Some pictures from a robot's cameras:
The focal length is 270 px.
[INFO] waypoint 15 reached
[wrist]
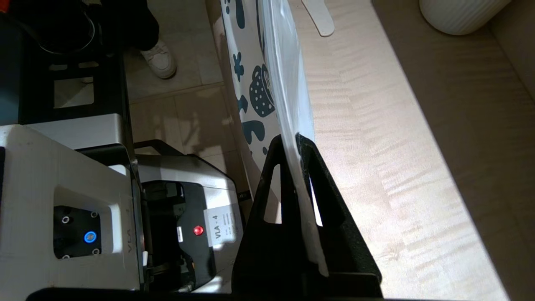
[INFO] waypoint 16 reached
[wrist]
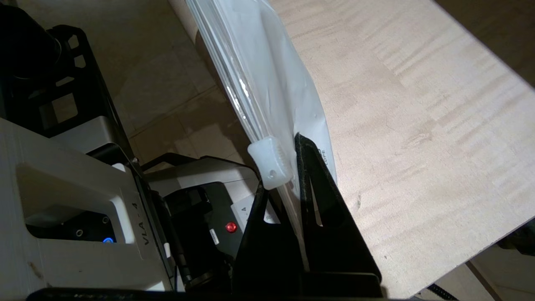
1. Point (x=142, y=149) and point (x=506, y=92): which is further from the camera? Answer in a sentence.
I think point (x=142, y=149).
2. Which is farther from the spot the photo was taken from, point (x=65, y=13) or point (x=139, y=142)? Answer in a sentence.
It's point (x=65, y=13).
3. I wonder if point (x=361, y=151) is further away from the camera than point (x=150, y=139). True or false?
False.
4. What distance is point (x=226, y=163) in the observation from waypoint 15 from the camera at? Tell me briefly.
106.5cm from the camera.
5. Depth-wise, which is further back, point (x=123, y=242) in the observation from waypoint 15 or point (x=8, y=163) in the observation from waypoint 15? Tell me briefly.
Looks like point (x=123, y=242) in the observation from waypoint 15.
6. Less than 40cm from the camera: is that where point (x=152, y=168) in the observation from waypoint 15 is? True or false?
False.
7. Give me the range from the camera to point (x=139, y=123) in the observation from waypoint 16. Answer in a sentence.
The camera is 116.9cm from point (x=139, y=123) in the observation from waypoint 16.
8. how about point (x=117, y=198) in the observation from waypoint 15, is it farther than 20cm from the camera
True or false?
True.
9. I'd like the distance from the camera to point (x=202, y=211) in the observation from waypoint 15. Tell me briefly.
76.4cm or so.
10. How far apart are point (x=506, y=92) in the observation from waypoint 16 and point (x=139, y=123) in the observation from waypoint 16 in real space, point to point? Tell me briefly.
Somewhere around 122.1cm.
